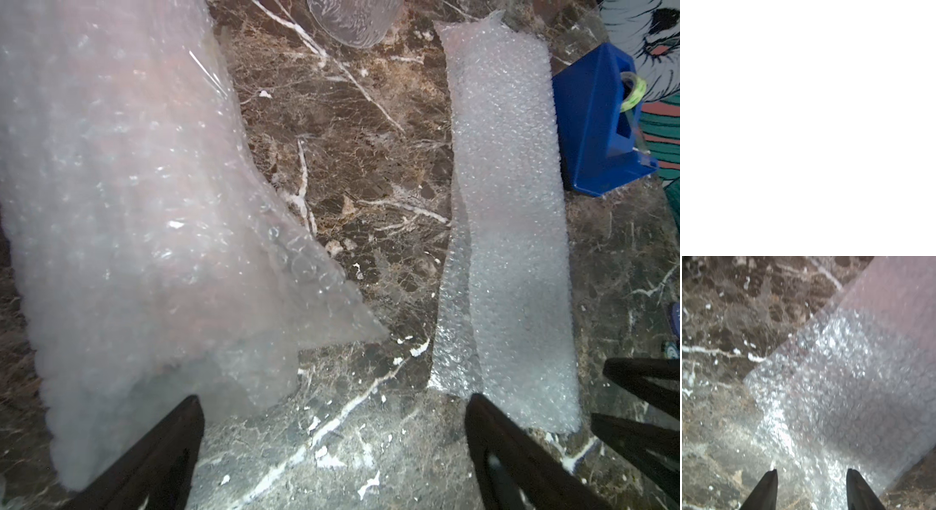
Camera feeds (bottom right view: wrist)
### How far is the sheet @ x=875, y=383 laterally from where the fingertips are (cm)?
The side offset from the fingertips to the sheet @ x=875, y=383 works out to 6 centimeters to the right.

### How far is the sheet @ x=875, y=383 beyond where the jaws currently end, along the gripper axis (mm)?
The fingertips would draw level with the sheet @ x=875, y=383 after a forward move of 75 millimeters.

